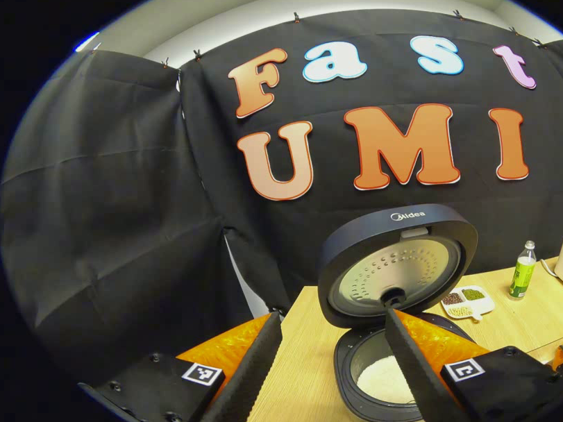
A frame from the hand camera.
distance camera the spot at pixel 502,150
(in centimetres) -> Roughly 44.9 cm
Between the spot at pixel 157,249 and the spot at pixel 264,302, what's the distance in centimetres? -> Roughly 72.7 cm
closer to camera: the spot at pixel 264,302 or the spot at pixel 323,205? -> The spot at pixel 323,205
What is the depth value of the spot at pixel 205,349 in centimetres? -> Roughly 8.9 cm
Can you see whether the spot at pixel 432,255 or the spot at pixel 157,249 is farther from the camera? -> The spot at pixel 157,249
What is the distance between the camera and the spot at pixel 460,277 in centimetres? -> Roughly 25.1 cm
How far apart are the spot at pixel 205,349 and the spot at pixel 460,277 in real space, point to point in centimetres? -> Roughly 36.3 cm
